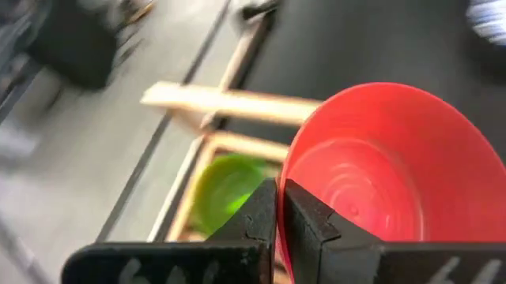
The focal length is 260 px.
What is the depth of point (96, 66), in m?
2.239
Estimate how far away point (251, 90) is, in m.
0.481
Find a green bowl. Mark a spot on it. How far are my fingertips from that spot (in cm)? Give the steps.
Where the fingertips would meet: pixel (278, 189), depth ≈ 11.0 cm
Green bowl: pixel (232, 177), depth ≈ 38.3 cm
Ahead = object depth - fingertip depth = 38.3 - 11.0 = 27.3 cm
Right of the fingertips ≈ -4.4 cm
Down from the fingertips ≈ 3.0 cm
Distance = √(ahead² + right² + down²) = √(27.3² + (-4.4)² + 3.0²) = 27.8 cm
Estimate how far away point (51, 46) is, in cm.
193.2
